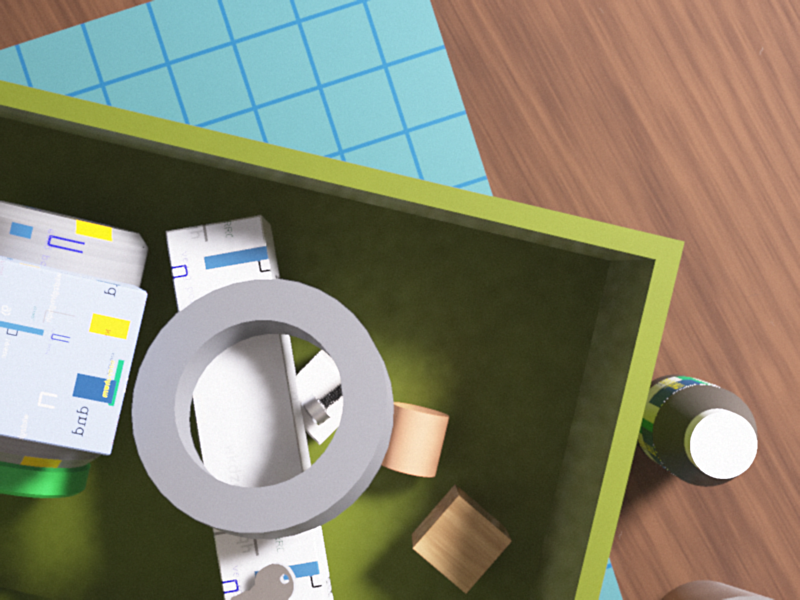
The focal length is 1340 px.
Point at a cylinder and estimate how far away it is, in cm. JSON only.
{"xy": [415, 440], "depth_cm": 67.4}
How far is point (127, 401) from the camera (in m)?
0.701
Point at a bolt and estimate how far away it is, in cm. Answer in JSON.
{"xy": [321, 405], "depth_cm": 65.7}
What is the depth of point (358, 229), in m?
0.701
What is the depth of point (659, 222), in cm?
70.8
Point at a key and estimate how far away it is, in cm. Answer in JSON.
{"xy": [271, 584], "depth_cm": 61.8}
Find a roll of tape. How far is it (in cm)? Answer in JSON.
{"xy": [183, 372], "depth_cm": 60.4}
